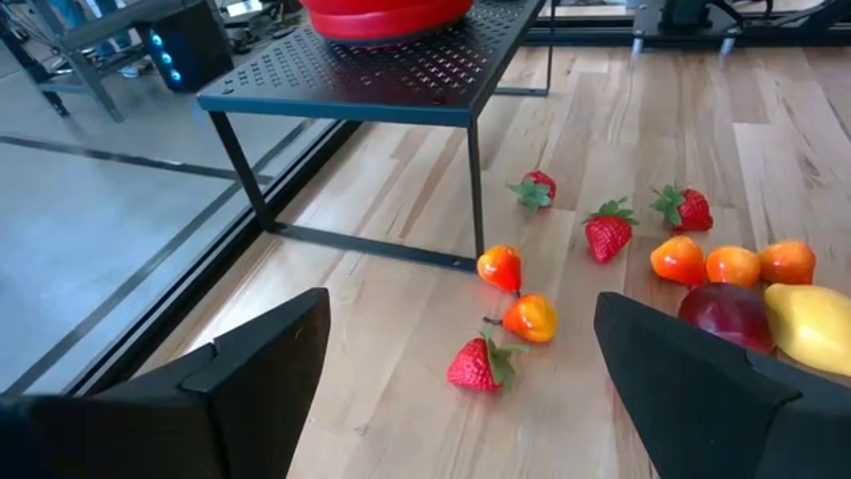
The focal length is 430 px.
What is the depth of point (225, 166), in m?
2.18
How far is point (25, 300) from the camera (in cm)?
164.2
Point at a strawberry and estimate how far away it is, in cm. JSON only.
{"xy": [609, 224], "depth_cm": 32.1}
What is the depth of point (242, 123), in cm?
255.2
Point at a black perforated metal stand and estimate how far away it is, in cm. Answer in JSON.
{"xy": [423, 81], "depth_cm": 28.6}
